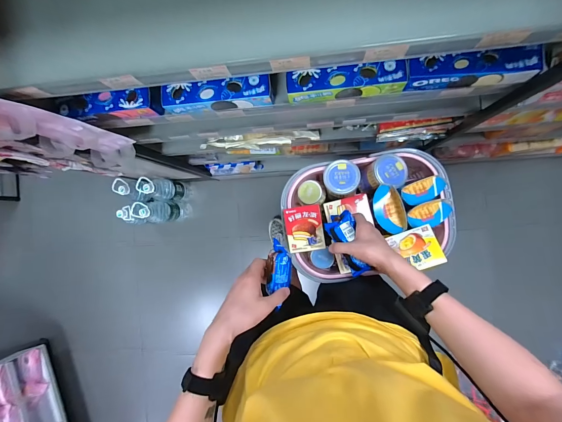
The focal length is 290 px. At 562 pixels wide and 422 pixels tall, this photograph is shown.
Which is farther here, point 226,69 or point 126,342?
point 126,342

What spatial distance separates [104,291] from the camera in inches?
65.09

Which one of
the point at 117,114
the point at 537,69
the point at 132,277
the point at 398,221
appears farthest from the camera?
the point at 132,277

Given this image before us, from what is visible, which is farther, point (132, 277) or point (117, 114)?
point (132, 277)

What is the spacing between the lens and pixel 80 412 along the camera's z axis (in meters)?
1.588

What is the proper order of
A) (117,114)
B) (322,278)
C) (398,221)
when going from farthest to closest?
(322,278) > (398,221) > (117,114)

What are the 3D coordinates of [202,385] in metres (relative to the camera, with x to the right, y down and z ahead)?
(-0.110, 0.246, 0.405)

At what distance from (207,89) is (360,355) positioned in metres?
0.516

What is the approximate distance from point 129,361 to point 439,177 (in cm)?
177.6

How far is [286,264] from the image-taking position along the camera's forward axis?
50.9cm

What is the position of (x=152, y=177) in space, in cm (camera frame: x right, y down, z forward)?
(-58.9, -15.5, 131.7)

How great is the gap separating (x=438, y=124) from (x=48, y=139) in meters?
0.946

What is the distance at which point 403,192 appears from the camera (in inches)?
27.35

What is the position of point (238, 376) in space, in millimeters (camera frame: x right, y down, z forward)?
(-74, 290, 503)

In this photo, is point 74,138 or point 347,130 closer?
point 74,138

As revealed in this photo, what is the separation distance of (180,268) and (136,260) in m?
0.236

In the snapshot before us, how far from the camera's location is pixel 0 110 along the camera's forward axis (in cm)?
45.8

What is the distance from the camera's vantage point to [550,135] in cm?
106.2

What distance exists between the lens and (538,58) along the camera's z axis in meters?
0.470

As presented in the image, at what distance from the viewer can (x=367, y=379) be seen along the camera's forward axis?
0.311m

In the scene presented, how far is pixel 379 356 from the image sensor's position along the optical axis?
0.393 meters

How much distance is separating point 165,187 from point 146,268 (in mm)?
521

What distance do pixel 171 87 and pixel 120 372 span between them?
169.3 centimetres
